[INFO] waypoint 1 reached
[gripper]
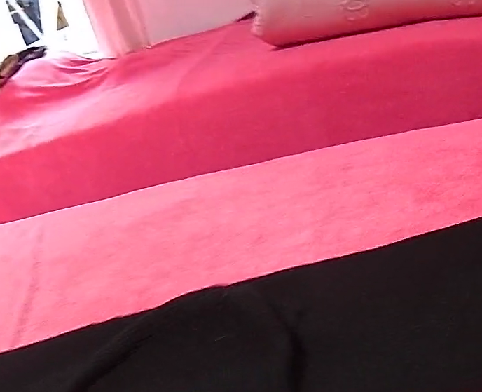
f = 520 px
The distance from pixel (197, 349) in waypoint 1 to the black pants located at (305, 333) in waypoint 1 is 5.9 cm.
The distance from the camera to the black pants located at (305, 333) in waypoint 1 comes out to 24.4 cm.
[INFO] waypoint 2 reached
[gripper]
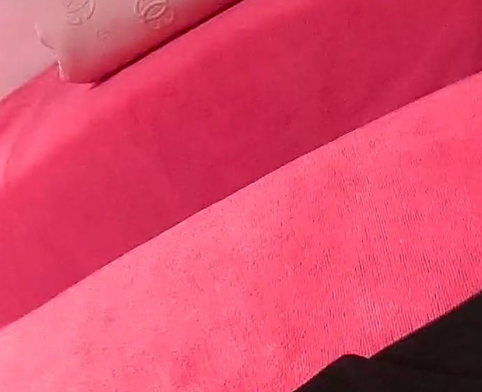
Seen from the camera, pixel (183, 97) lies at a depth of 68.0 cm.
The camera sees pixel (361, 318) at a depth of 19.2 cm.
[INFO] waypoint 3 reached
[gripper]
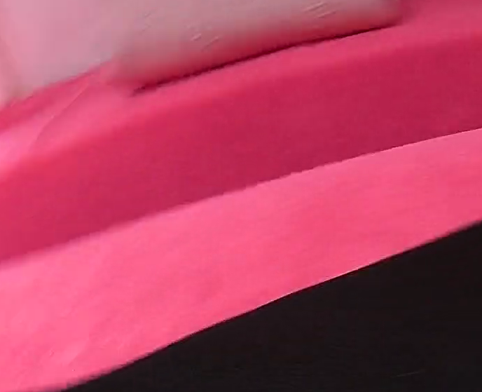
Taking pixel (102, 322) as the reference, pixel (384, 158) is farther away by 5.0 cm.
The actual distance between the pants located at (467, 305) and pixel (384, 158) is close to 16.8 cm.
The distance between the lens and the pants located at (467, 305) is 19.6 cm.
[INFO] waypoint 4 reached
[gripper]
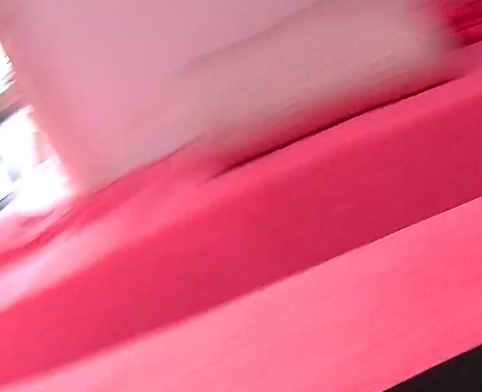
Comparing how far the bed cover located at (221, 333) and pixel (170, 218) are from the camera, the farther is pixel (170, 218).
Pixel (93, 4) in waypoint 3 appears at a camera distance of 135.0 cm.
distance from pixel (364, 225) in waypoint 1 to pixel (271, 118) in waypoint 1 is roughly 54.6 cm
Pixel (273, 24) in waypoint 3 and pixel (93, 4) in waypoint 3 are 76.7 cm apart.
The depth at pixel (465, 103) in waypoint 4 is 71.7 cm.
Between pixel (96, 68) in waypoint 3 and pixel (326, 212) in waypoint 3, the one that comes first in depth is pixel (326, 212) in waypoint 3.
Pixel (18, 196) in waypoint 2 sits 74.4 cm from the camera.
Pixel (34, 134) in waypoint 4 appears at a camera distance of 160.0 cm.
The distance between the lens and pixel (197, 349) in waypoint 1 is 26.3 cm.
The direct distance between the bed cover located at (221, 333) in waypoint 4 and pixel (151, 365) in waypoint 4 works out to 6.3 cm.
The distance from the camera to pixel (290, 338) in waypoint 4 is 32.1 cm.
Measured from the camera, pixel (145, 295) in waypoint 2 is 28.3 cm away.
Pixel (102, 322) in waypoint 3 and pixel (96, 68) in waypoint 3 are 126.6 cm apart.
